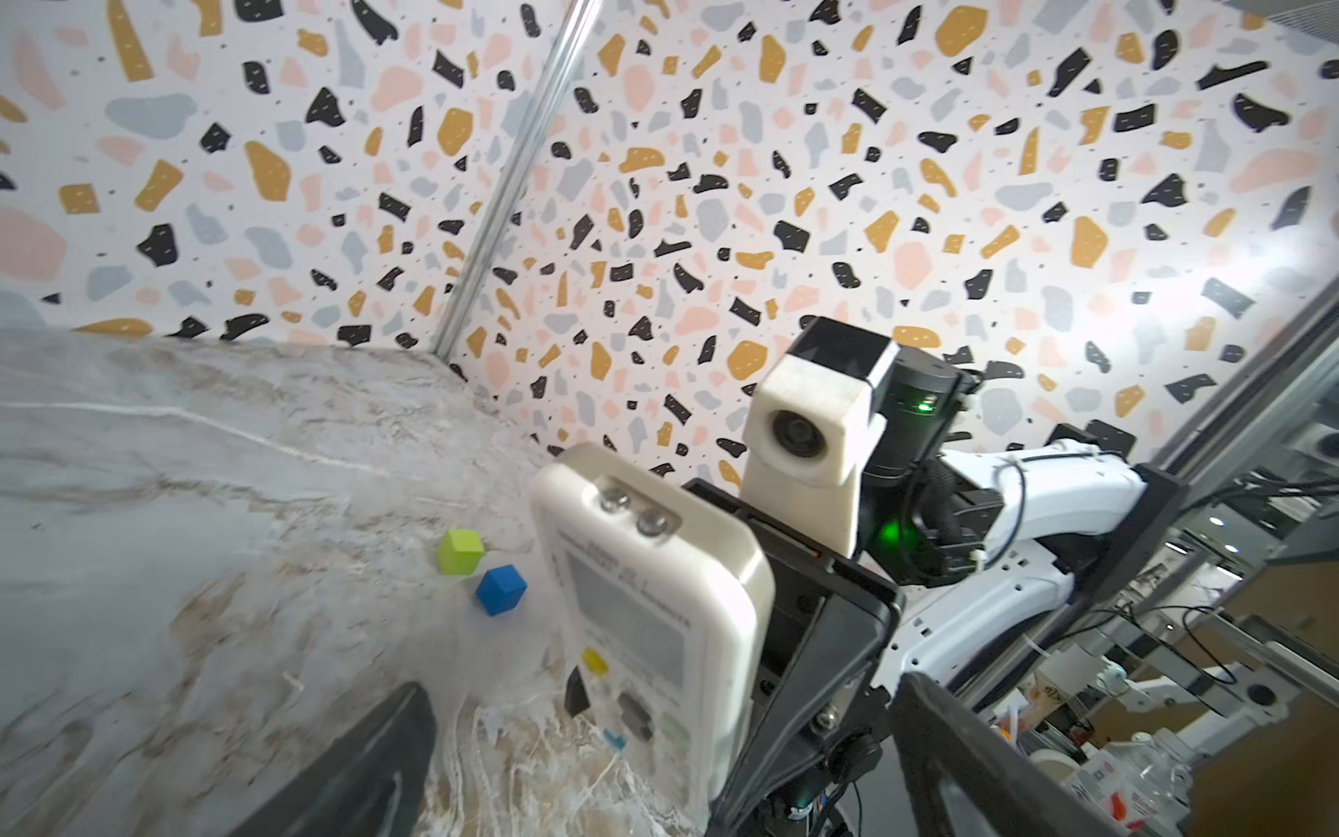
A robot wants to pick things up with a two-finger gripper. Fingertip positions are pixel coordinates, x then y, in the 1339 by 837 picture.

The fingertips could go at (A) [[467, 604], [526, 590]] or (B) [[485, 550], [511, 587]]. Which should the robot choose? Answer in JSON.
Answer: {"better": "A", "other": "finger_hits_object"}

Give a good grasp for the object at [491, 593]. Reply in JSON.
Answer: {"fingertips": [[475, 580], [499, 619]]}

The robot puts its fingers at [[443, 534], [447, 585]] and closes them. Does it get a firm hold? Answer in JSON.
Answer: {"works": true}

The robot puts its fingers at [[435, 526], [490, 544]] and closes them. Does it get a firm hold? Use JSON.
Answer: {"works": false, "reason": "misses"}

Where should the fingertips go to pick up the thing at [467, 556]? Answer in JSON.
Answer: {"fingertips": [[425, 548], [485, 570]]}

